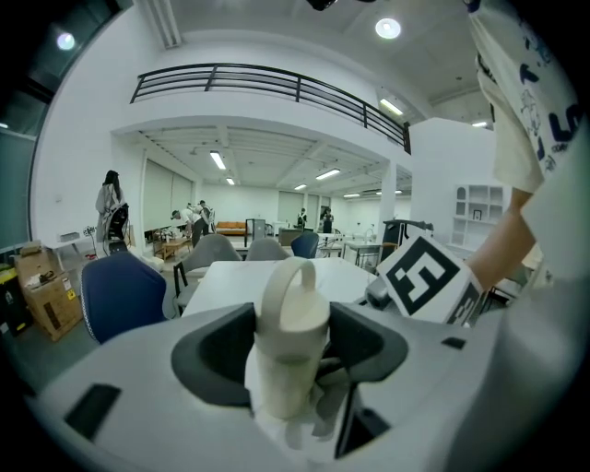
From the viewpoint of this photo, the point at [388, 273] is 0.12 m away.
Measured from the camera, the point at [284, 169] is 4.55 m away.
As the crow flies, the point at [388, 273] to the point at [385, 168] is 3.44 m.
